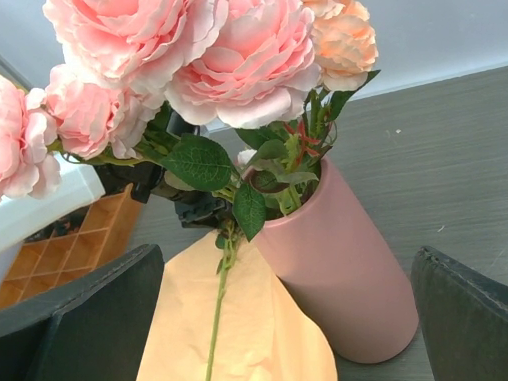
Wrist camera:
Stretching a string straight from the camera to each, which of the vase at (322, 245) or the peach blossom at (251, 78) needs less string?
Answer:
the peach blossom
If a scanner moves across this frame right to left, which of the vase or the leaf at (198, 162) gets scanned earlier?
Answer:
the vase
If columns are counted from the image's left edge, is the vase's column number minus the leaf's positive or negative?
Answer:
positive
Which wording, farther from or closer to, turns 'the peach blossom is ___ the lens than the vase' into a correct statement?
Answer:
closer to
